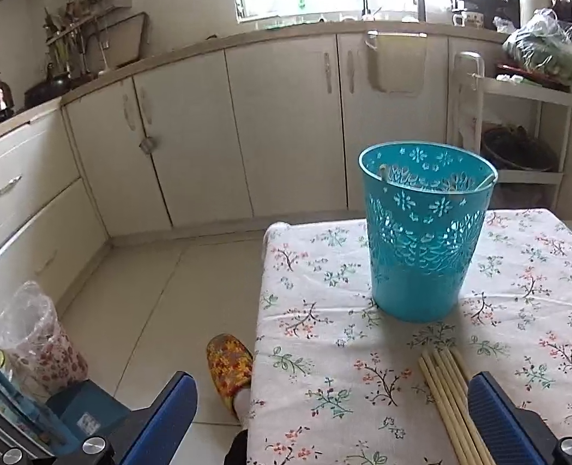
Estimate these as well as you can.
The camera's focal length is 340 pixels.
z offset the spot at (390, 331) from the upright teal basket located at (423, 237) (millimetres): 58
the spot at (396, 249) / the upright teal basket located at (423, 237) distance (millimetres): 32
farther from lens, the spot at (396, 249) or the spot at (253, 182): spot at (253, 182)
